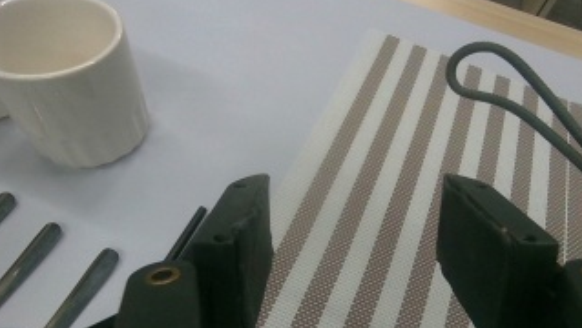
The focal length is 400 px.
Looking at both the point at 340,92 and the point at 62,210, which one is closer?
the point at 62,210

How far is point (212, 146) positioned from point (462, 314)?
0.164 meters

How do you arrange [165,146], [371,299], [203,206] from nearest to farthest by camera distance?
[371,299] → [203,206] → [165,146]

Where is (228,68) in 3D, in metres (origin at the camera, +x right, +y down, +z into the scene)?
(-0.042, -0.066, 0.279)

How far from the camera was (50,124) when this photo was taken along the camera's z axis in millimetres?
191

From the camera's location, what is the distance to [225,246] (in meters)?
0.072

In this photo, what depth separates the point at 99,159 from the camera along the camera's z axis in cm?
21.7

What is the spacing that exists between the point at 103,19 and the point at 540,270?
21.3 centimetres

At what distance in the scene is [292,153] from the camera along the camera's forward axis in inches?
9.44

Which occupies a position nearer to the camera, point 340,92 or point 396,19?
point 340,92

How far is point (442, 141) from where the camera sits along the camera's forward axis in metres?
0.253

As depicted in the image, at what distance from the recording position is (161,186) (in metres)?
0.220

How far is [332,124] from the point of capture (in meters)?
0.255

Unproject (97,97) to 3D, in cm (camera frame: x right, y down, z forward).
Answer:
(-8.8, -3.0, 18.8)

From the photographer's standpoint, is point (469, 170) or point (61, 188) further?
point (469, 170)

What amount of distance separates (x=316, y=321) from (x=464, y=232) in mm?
117

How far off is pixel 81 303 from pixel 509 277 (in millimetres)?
180

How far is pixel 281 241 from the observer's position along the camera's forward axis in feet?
0.674

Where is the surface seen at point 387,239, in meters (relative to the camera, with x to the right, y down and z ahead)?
(0.052, 0.041, 0.209)

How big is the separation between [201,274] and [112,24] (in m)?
0.167

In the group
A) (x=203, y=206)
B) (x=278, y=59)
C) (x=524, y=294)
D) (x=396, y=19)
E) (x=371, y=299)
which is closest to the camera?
(x=524, y=294)

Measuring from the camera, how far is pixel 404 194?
0.746 ft

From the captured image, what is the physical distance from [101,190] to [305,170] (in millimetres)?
111
